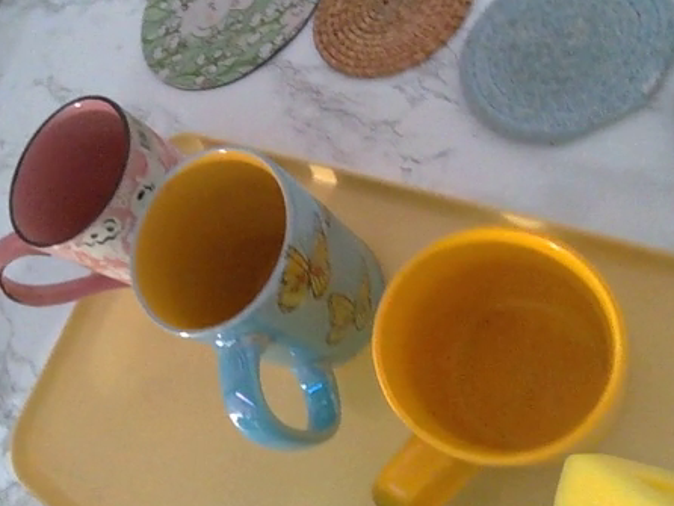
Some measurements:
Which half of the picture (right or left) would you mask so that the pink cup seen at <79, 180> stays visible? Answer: Right
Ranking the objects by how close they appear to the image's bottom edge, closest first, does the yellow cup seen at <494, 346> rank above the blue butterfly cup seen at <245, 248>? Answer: Yes
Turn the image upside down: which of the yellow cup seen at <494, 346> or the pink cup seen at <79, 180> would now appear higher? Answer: The yellow cup
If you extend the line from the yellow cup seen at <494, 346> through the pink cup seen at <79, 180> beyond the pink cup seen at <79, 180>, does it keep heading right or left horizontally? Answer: Left
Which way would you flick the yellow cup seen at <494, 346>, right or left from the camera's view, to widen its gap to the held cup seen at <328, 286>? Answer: Right
